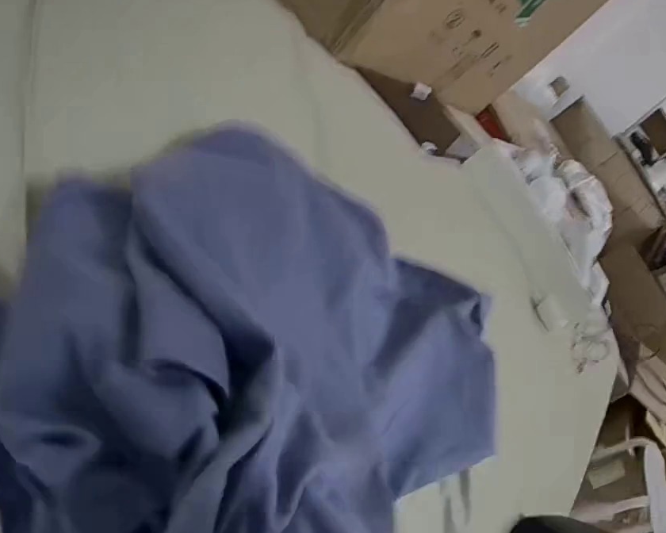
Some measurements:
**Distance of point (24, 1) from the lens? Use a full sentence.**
The distance from the camera to point (24, 1) is 0.255m.

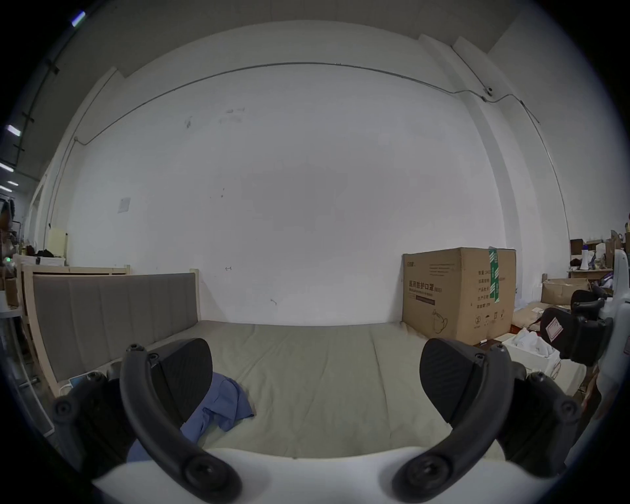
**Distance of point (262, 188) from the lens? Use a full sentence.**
The distance from the camera to point (262, 188) is 1.291m.

